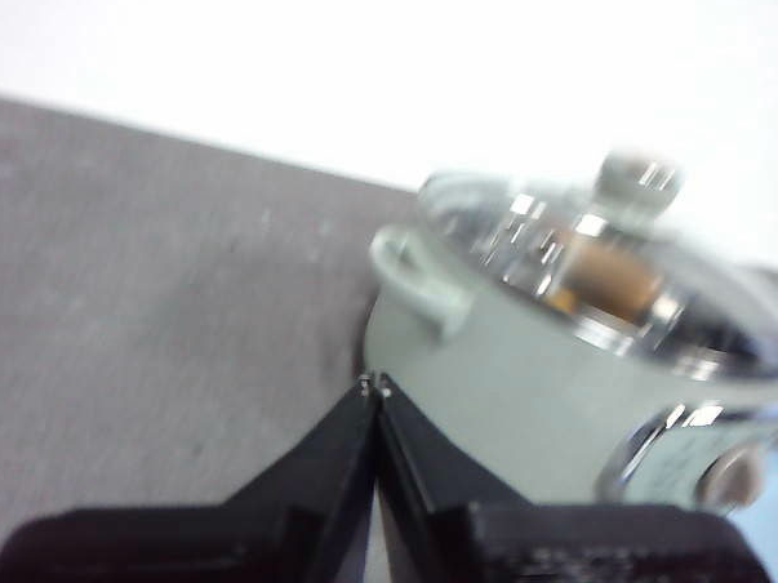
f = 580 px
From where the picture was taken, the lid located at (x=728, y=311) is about 39.8 cm away.
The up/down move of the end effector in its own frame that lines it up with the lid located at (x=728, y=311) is 9.1 cm down.
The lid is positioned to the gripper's right.
